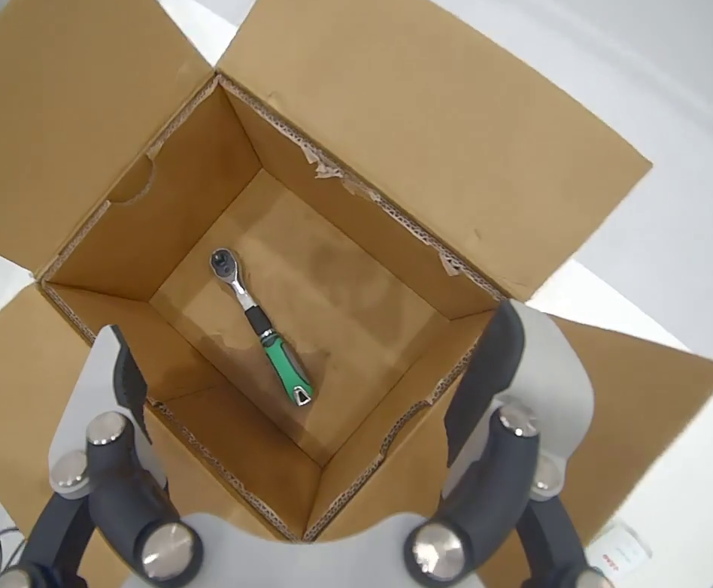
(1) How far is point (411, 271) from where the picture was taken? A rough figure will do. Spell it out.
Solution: Three hundred sixty-seven millimetres.
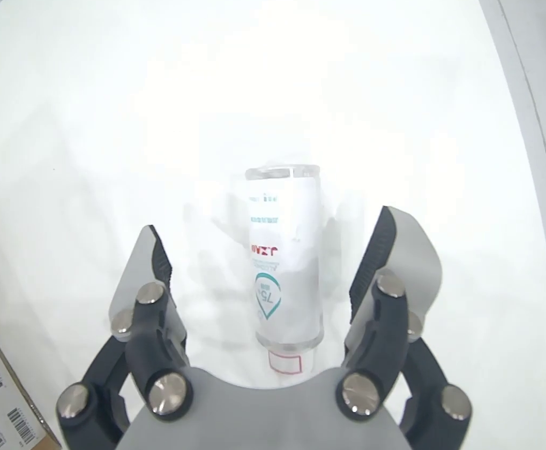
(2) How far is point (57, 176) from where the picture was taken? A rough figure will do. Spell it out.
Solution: One hundred eighty millimetres.
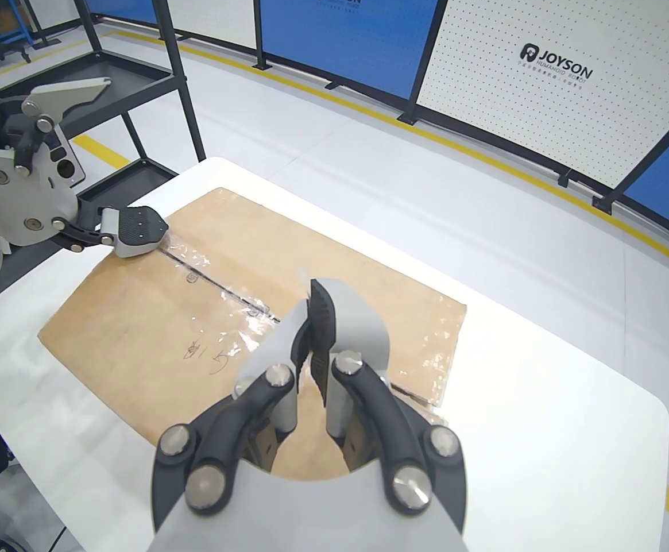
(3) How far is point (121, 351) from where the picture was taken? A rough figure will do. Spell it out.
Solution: Two hundred fourteen millimetres.
